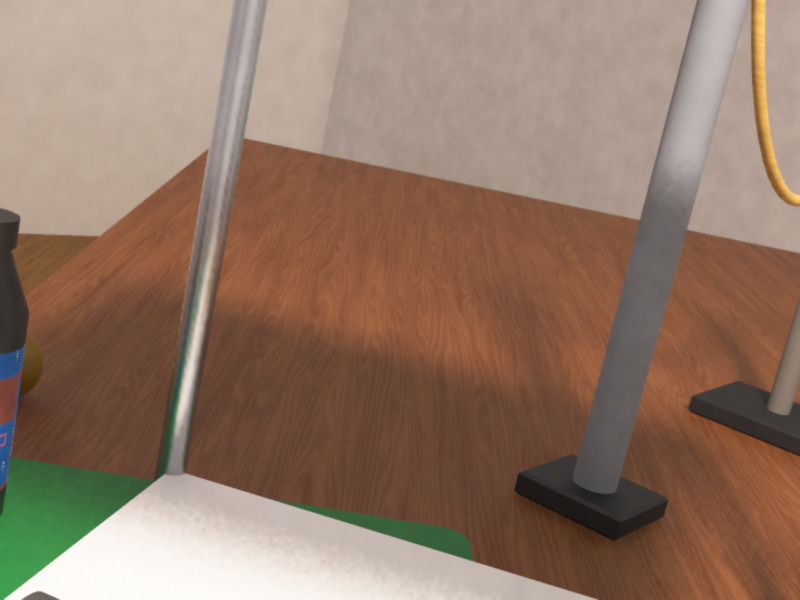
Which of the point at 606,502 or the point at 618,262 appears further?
the point at 618,262

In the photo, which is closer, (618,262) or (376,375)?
(376,375)

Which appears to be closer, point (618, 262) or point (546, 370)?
point (546, 370)

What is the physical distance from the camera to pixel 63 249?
3.76 meters

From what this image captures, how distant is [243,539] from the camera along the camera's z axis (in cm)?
58.6

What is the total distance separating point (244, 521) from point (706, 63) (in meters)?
0.34

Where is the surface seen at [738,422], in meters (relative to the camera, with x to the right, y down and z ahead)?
(0.258, 0.094, 0.936)

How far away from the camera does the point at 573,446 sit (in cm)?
83.0

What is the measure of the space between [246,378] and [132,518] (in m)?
0.25

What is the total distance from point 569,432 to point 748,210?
7.467ft

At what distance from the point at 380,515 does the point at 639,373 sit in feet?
0.56

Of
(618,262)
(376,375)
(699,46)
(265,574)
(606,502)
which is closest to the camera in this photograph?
(265,574)

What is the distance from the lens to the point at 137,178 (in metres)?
4.02

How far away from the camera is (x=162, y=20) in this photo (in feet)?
12.77

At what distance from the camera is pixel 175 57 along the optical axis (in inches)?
155.88

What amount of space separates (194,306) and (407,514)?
0.17 metres

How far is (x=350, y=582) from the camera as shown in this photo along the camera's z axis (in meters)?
0.57

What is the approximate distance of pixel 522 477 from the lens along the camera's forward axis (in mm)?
725

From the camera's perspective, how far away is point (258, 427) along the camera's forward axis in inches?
29.43

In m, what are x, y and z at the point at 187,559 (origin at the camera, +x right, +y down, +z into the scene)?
(-0.096, 0.118, 0.556)

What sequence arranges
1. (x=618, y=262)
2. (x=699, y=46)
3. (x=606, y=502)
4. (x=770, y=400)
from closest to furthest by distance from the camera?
(x=699, y=46) → (x=606, y=502) → (x=770, y=400) → (x=618, y=262)

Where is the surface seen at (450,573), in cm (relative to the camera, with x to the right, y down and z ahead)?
(2.5, 13.3, 59.6)

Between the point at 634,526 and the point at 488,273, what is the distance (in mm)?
607
